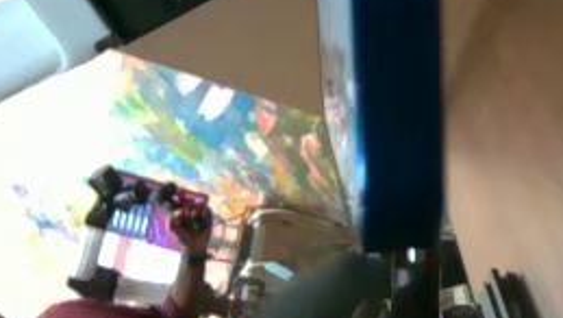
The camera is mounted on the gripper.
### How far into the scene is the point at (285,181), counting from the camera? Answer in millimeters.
2831 millimeters

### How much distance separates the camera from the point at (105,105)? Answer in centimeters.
272.0 centimeters

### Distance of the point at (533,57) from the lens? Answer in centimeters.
61.1 centimeters

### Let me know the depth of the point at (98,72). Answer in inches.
105.0 inches

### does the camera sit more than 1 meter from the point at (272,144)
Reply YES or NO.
YES

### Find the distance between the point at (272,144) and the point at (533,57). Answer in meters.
2.185 meters

